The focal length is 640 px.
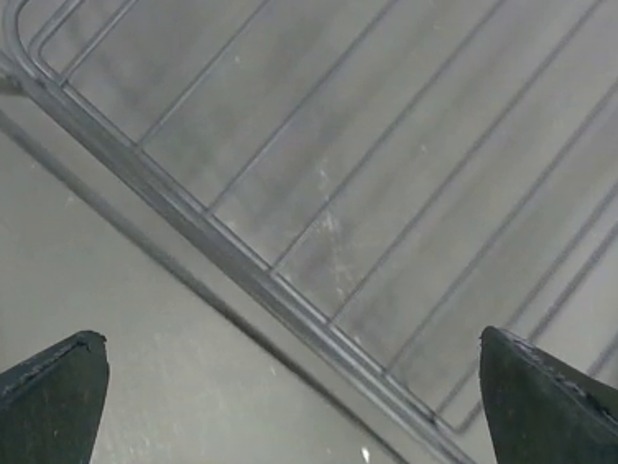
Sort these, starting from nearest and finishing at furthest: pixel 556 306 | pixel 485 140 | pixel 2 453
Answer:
pixel 2 453
pixel 485 140
pixel 556 306

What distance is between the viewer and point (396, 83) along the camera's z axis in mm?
248

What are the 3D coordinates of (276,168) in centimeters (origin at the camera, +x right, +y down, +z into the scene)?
(-1.2, -2.3, 23.7)

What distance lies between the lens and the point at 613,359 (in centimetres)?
30.6

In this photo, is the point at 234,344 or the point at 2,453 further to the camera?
the point at 234,344

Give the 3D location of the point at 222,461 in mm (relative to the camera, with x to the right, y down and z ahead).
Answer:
(-34, 90, 247)

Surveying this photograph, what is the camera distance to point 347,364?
259 millimetres

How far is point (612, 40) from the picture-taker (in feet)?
0.913

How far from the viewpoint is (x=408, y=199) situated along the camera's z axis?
0.257m

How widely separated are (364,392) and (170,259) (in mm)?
98

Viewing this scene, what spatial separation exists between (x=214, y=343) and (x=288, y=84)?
0.099 metres

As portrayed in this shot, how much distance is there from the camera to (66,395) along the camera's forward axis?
4.70 inches

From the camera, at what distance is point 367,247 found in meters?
0.254

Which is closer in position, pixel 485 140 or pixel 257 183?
pixel 257 183

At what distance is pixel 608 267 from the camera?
296 millimetres

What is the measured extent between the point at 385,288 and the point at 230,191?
0.075 meters

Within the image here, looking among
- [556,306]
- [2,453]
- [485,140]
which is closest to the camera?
[2,453]

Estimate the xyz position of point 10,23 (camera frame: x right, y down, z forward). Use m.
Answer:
(-0.094, -0.066, 0.202)

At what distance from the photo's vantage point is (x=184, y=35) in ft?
0.721

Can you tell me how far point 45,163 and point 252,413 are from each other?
120 mm

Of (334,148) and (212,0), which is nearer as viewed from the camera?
(212,0)

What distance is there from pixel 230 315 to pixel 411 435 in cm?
9.9

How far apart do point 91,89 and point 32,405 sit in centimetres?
13.5
